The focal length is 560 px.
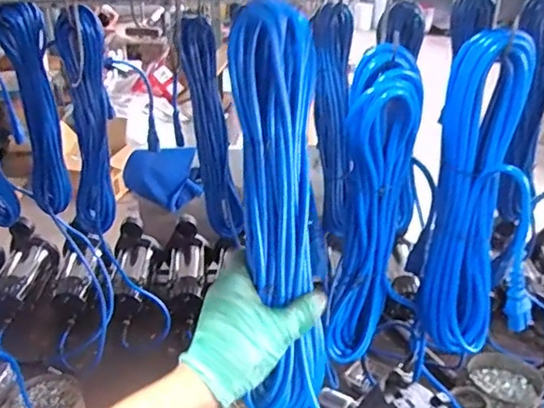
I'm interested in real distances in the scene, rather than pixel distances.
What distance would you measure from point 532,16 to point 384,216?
43.6 cm

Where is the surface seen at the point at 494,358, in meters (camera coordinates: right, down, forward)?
(0.444, 0.316, 1.132)

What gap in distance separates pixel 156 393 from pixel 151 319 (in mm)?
842

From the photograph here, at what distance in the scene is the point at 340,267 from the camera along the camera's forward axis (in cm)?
62.8

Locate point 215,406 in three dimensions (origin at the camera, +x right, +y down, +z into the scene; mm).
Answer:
(-47, 167, 440)

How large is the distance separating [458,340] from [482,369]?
1.631ft

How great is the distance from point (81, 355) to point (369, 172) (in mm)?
779

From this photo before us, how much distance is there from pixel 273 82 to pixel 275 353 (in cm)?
22.9

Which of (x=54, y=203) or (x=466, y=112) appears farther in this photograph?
(x=54, y=203)

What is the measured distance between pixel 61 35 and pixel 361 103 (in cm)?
54.7

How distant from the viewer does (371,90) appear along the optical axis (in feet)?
1.69

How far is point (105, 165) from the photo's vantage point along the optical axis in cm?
92.5

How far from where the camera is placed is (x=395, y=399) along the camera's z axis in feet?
2.23

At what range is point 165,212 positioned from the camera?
1.89 metres

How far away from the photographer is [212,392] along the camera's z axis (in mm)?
435

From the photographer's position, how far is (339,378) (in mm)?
1061

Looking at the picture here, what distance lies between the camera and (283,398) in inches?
18.85

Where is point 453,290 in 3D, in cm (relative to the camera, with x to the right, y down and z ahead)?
(20.6, 10.3, 65.1)

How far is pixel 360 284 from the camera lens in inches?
25.27
